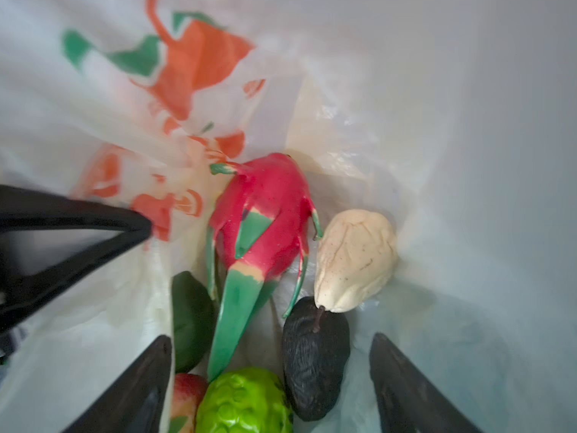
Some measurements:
Operator: Which direction, left or right in the image, do you nudge the pear-shaped fruit at pixel (x=355, y=257) to move it nearer the dragon fruit at pixel (x=259, y=217)?
Robot: Left.
Operator: Moving rightward in the image from the bumpy fruit at pixel (x=243, y=403), is the gripper heading toward or away from the pear-shaped fruit at pixel (x=355, y=257)?
Robot: Toward.
